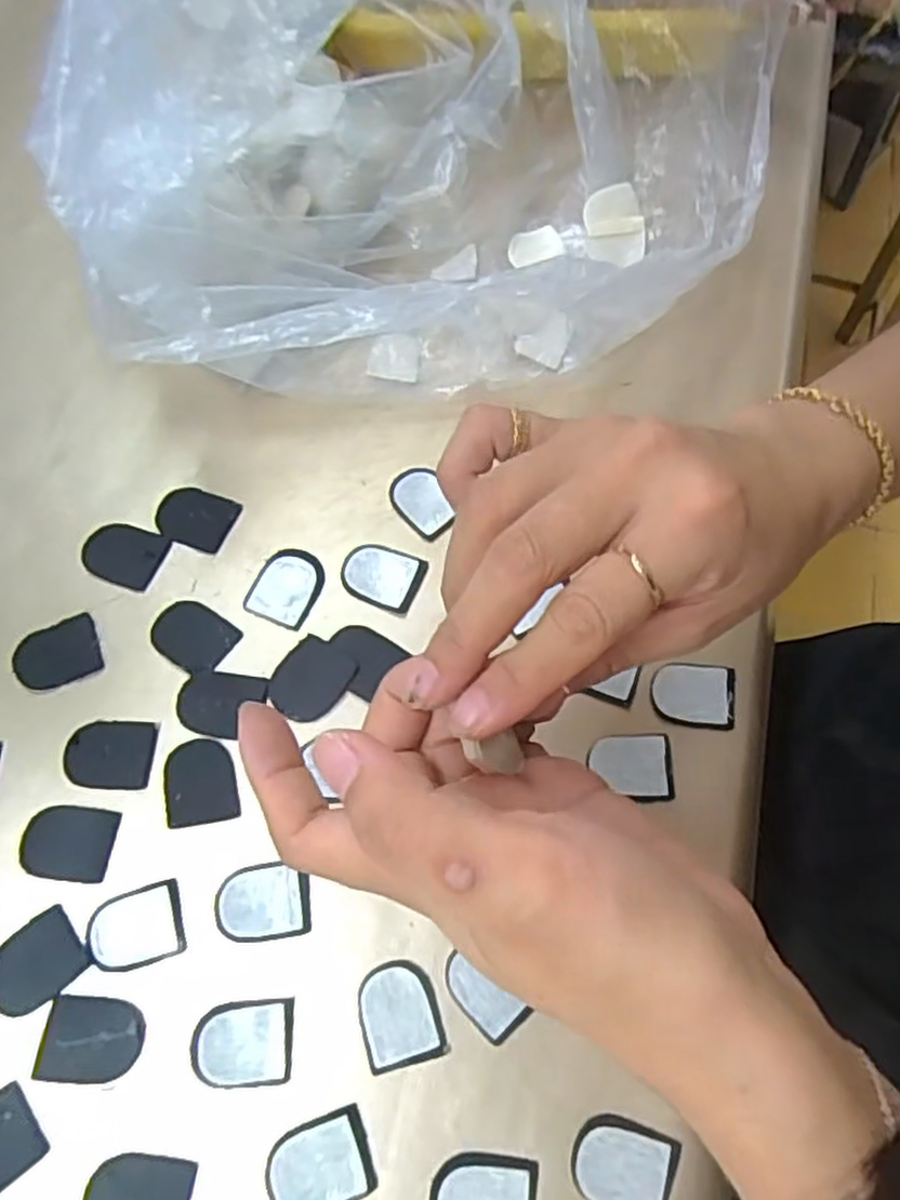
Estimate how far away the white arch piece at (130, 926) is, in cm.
28.2
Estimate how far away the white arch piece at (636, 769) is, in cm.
30.8
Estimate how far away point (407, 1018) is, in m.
0.273
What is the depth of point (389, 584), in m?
0.333
